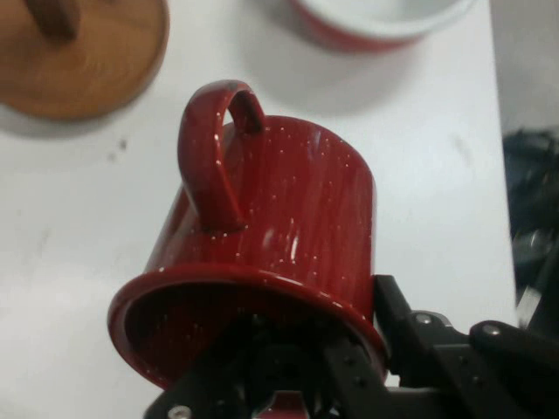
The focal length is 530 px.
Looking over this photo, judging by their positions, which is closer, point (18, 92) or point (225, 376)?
point (225, 376)

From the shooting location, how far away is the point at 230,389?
113 mm

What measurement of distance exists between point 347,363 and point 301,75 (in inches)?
12.57

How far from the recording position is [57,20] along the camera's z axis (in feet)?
1.13

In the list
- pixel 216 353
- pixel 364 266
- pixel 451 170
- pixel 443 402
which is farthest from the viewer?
pixel 451 170

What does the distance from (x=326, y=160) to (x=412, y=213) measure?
23.3 centimetres

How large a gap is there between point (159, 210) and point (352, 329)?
251mm

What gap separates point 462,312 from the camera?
0.37 meters

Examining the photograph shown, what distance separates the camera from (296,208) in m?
0.14

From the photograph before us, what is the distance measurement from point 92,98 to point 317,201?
265 mm

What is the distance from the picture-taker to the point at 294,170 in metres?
0.15

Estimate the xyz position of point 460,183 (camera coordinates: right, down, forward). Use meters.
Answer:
(0.132, -0.018, 0.389)

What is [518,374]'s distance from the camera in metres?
0.13

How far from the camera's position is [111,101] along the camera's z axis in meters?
0.36

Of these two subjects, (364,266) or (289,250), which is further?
(364,266)

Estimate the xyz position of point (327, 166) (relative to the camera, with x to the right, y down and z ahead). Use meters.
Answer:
(0.015, -0.013, 0.161)

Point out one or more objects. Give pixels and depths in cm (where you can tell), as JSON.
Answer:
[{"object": "red mug", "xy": [272, 253], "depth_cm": 12.8}, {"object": "bowl", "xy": [376, 17]}]

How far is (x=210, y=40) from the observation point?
398 mm
